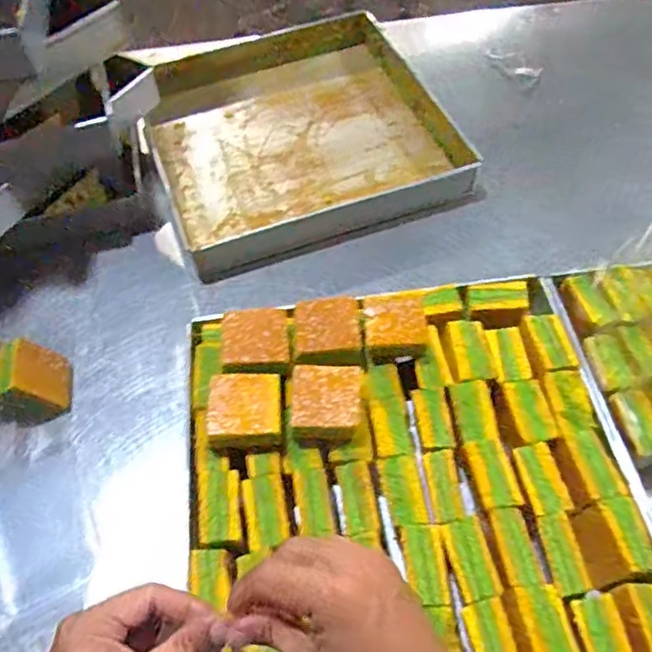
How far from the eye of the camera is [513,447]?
1.944 ft

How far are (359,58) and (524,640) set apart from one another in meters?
0.980

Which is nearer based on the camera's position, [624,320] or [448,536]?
[448,536]

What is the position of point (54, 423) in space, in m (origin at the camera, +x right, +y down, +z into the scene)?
(-0.333, 0.120, 0.698)

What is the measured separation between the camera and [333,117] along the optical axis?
1.004 meters

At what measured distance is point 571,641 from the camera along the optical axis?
1.605ft

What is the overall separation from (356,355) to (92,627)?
0.386 metres

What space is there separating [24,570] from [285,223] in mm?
540

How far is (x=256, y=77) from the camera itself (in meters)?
1.061

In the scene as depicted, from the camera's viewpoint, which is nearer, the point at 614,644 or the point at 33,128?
the point at 614,644

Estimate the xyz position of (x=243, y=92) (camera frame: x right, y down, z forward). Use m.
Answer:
(-0.152, -0.427, 1.058)

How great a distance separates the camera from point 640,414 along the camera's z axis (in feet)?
1.980

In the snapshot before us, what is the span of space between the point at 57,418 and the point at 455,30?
97.1 cm

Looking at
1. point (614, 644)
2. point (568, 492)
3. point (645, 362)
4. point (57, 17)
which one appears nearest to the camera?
point (614, 644)

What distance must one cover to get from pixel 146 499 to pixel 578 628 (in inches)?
18.27

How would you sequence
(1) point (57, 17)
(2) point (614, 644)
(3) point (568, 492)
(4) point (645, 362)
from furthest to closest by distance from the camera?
(1) point (57, 17)
(4) point (645, 362)
(3) point (568, 492)
(2) point (614, 644)

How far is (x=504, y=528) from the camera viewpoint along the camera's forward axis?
546 millimetres

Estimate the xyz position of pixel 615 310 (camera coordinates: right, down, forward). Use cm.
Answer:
(33.6, -1.8, 66.8)

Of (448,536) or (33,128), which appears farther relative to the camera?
(33,128)

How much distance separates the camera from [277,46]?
105.7 centimetres

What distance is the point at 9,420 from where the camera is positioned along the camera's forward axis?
2.207 feet

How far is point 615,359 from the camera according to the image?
0.639 metres

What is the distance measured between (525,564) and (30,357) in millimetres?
595
